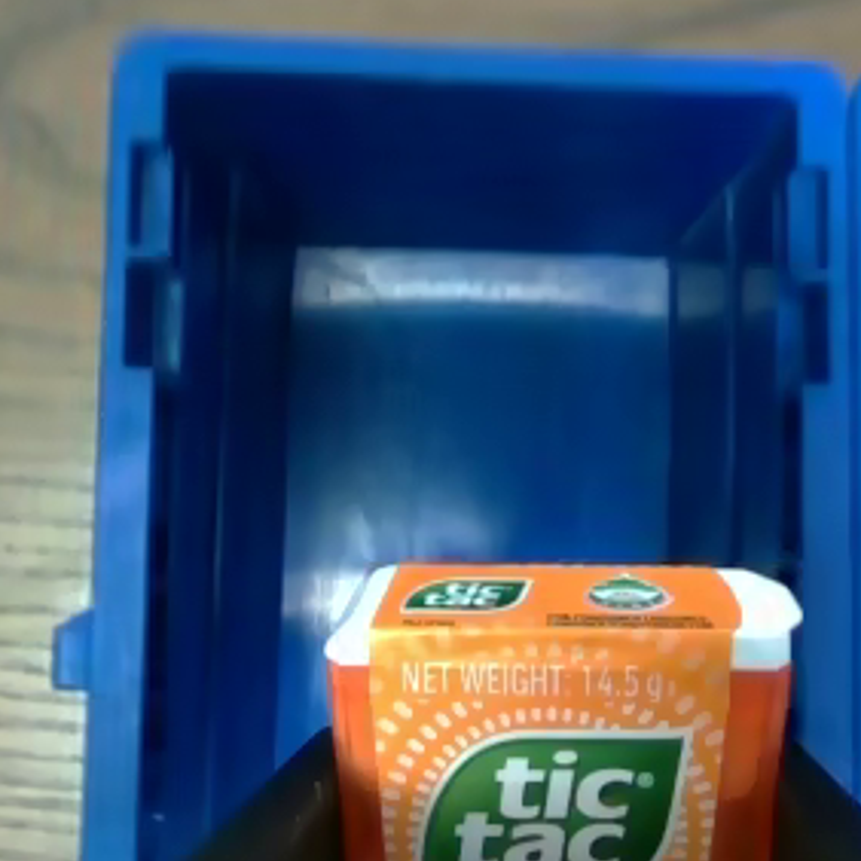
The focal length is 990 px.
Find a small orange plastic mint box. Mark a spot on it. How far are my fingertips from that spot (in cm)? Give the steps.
Where the fingertips would meet: at (539, 796), depth: about 9.6 cm
Small orange plastic mint box: at (566, 792), depth: about 7.6 cm
Forward = object depth - fingertip depth = 7.6 - 9.6 = -2.0 cm
Right of the fingertips: about 0.2 cm
Down from the fingertips: about -0.8 cm
Straight-line distance = sqrt(forward^2 + right^2 + down^2) = sqrt((-2.0)^2 + 0.2^2 + (-0.8)^2) = 2.2 cm
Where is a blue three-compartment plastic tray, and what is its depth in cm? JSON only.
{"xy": [483, 77], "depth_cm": 13.4}
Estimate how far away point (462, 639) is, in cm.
7.3
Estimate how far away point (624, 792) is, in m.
0.076
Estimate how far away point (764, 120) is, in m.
0.144
